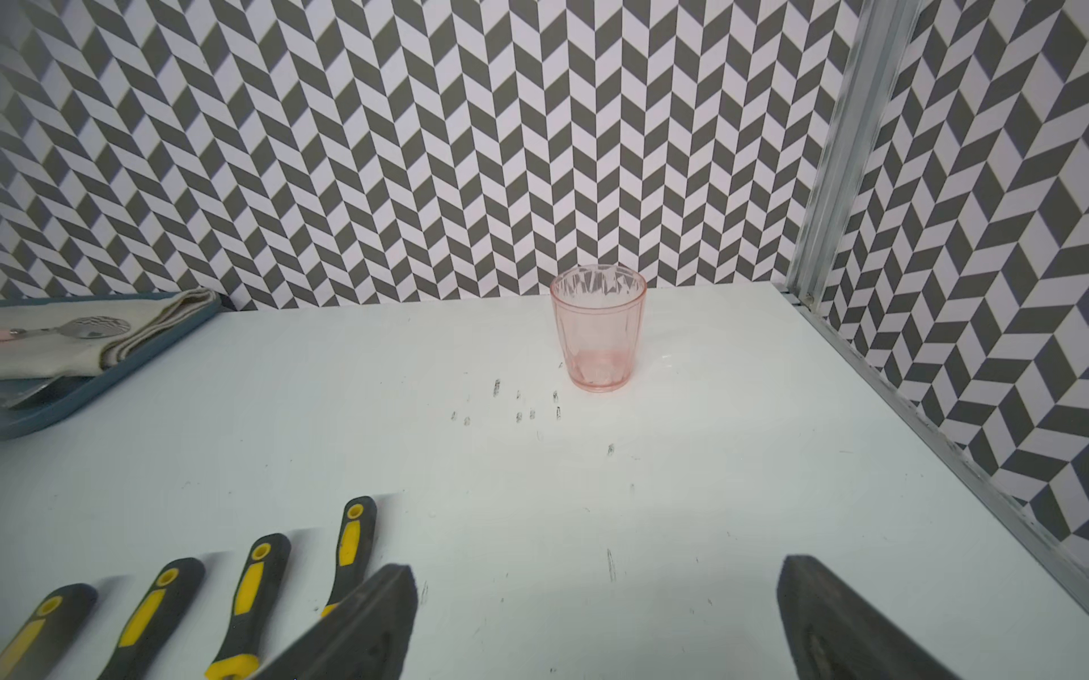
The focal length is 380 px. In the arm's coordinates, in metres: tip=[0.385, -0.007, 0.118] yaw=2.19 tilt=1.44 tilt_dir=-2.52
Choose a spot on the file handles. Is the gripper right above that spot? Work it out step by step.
File handles: at (250, 582)
Where the gripper would land: below the image
Offset right in the image ≈ -0.166 m
Offset up in the image ≈ 0.046 m
Image right, in the arm's axes = (cos(yaw), sin(yaw)) = (cos(2.19), sin(2.19)) = (-0.580, 0.814)
Image up, in the arm's axes = (-sin(yaw), cos(yaw)) = (-0.814, -0.580)
Move = offset right × image right + offset up × image up = -0.166 × (-0.580, 0.814) + 0.046 × (-0.814, -0.580) = (0.059, -0.162) m
Goal = tip + move = (0.385, -0.007) + (0.059, -0.162) = (0.444, -0.169) m
Length of the move = √(0.059² + (-0.162)²) = 0.172 m
Lined up (within 0.02 m)? 0.172 ≥ 0.02, so no
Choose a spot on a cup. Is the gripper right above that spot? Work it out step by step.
Cup: at (599, 335)
Where the gripper would land: below the image
Offset right in the image ≈ 0.019 m
Offset up in the image ≈ 0.188 m
Image right, in the arm's axes = (cos(yaw), sin(yaw)) = (cos(2.19), sin(2.19)) = (-0.580, 0.814)
Image up, in the arm's axes = (-sin(yaw), cos(yaw)) = (-0.814, -0.580)
Move = offset right × image right + offset up × image up = 0.019 × (-0.580, 0.814) + 0.188 × (-0.814, -0.580) = (-0.164, -0.094) m
Goal = tip + move = (0.385, -0.007) + (-0.164, -0.094) = (0.221, -0.101) m
Length of the move = √((-0.164)² + (-0.094)²) = 0.189 m
Lined up (within 0.02 m)? 0.189 ≥ 0.02, so no
